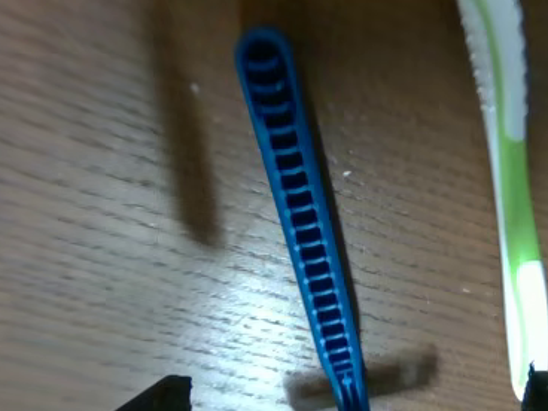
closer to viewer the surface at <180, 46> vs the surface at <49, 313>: the surface at <180, 46>
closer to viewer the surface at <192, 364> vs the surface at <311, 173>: the surface at <311, 173>
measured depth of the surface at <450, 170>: 11.0 centimetres
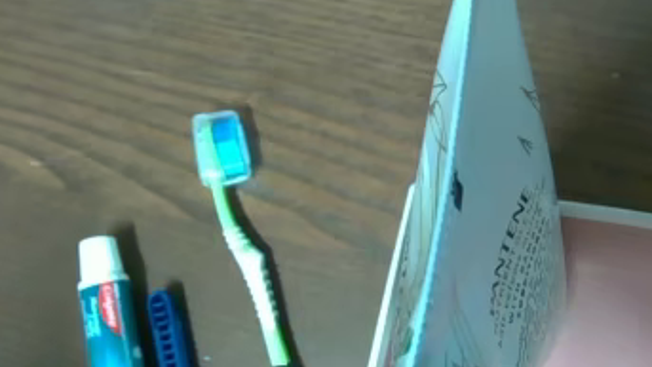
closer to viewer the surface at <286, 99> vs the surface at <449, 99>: the surface at <449, 99>
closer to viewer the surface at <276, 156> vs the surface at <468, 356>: the surface at <468, 356>
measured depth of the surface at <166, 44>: 34.4 centimetres
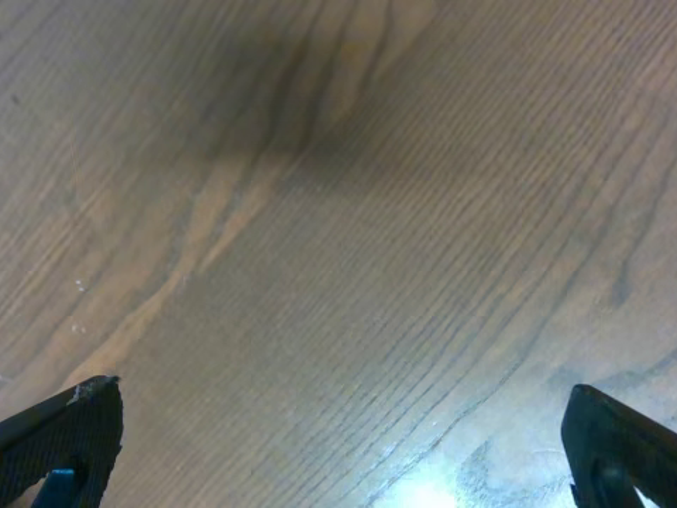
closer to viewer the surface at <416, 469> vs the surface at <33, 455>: the surface at <33, 455>
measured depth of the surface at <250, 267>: 27.0 centimetres
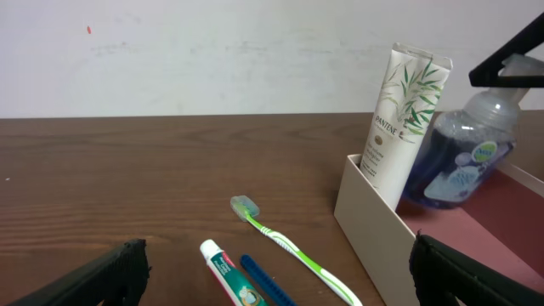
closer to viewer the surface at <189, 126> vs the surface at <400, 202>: the surface at <400, 202>
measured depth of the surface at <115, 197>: 36.5 centimetres
